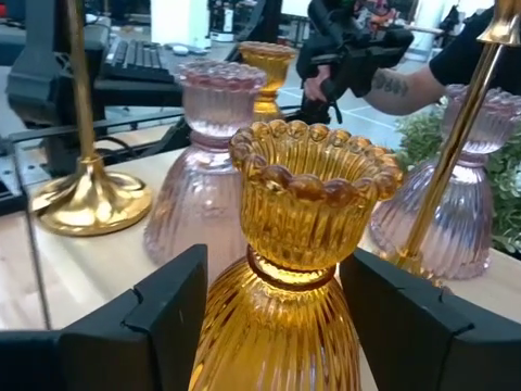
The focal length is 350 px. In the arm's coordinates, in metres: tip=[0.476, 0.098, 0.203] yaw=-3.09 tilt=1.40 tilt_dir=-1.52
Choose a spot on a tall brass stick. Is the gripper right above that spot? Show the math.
Tall brass stick: pixel (458, 141)
Going straight down, the gripper lands at: (276, 259)
Offset right in the image ≈ 0.061 m
Offset up in the image ≈ 0.024 m
Image right, in the arm's axes = (cos(yaw), sin(yaw)) = (cos(-3.09), sin(-3.09)) = (-0.999, -0.052)
Image up, in the arm's axes = (-sin(yaw), cos(yaw)) = (0.052, -0.999)
Move = offset right × image right + offset up × image up = 0.061 × (-0.999, -0.052) + 0.024 × (0.052, -0.999) = (-0.060, -0.027) m
New position = tip + move = (0.476, 0.098) + (-0.060, -0.027) = (0.416, 0.071) m
Distance to move = √((-0.060)² + (-0.027)²) = 0.066 m
Lined up (within 0.02 m)? 0.066 ≥ 0.02, so no
